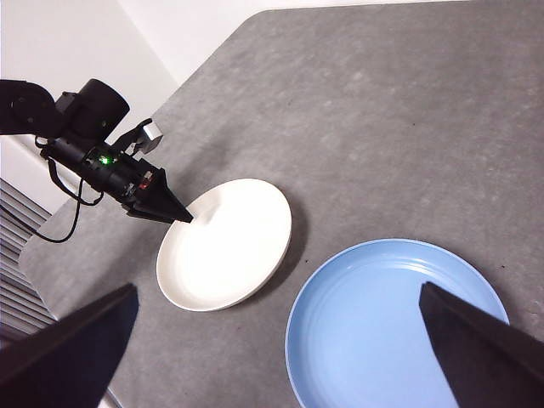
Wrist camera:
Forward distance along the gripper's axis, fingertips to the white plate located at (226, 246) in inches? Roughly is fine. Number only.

14

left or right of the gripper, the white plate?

left

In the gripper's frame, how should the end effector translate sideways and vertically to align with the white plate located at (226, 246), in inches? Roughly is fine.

3 to the left / 7 down

